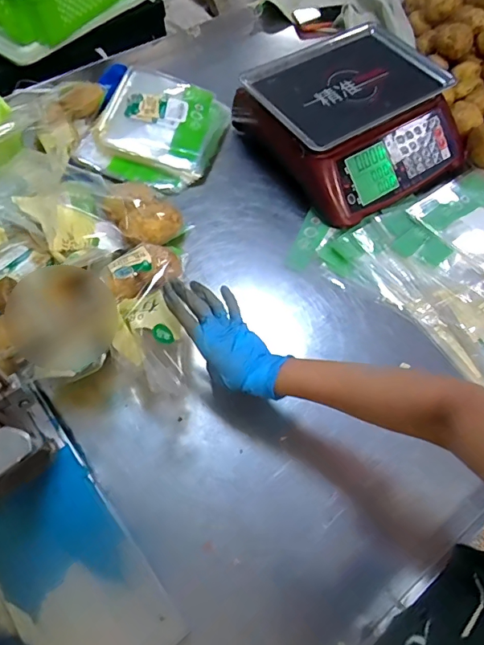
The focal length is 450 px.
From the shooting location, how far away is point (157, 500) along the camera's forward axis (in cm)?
56.5

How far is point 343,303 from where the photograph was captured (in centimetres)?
69.3

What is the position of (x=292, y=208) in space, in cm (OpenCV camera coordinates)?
(9.0, -20.3, 78.9)

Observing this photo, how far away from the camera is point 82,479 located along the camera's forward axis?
569 millimetres

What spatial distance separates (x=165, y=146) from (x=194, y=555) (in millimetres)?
653

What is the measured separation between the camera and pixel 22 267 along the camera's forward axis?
668 mm

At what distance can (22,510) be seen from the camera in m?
0.551

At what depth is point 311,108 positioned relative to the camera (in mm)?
748

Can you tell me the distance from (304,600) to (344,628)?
0.162 ft

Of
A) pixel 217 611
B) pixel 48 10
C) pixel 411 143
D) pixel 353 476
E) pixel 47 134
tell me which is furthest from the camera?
pixel 48 10

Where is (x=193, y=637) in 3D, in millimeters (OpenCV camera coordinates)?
(-52, 339, 492)

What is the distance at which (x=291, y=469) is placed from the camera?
0.580 metres

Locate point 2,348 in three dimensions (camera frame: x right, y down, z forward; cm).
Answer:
(-32.9, 3.5, 63.6)

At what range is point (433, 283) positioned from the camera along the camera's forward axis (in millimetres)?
676

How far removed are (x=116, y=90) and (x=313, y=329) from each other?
58.4 cm

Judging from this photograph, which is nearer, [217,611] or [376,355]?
[217,611]

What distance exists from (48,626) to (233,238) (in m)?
0.577

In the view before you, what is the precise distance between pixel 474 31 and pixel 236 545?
3.152ft

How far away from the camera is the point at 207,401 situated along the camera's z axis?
2.110ft

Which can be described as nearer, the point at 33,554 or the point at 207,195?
the point at 33,554

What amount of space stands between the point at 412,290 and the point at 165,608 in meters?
0.532

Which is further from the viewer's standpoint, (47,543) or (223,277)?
(223,277)

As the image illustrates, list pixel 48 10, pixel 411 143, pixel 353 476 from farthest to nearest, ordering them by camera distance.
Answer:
pixel 48 10, pixel 411 143, pixel 353 476
